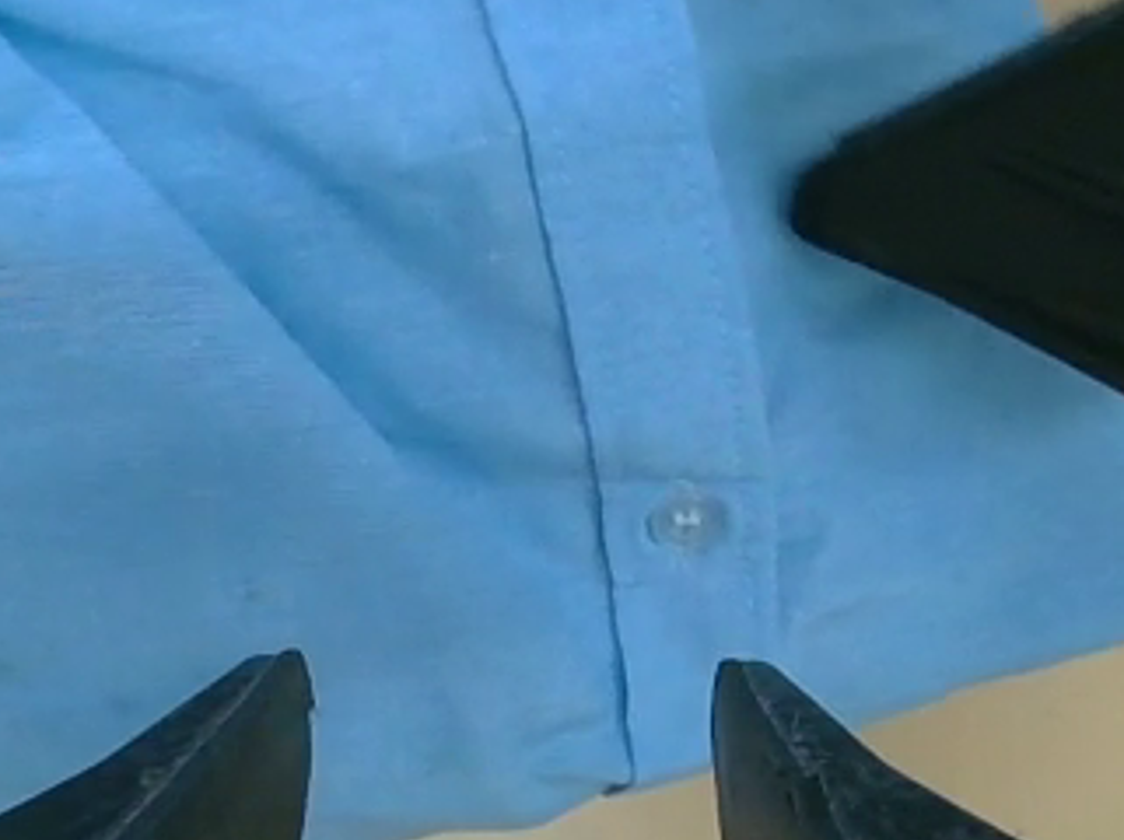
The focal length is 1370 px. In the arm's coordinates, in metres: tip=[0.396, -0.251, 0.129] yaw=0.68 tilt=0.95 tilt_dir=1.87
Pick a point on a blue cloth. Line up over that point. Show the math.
Blue cloth: at (229, 127)
Where the gripper would land: (324, 629)
Offset right in the image ≈ -0.016 m
Offset up in the image ≈ 0.072 m
Image right, in the arm's axes = (cos(yaw), sin(yaw)) = (cos(0.68), sin(0.68)) = (0.778, 0.629)
Image up, in the arm's axes = (-sin(yaw), cos(yaw)) = (-0.629, 0.778)
Move = offset right · image right + offset up · image up = -0.016 · (0.778, 0.629) + 0.072 · (-0.629, 0.778) = (-0.058, 0.046) m
New position = tip + move = (0.396, -0.251) + (-0.058, 0.046) = (0.338, -0.205) m
Distance to move = √((-0.058)² + 0.046²) = 0.074 m
Lined up already (within 0.02 m)? 0.074 ≥ 0.02, so no
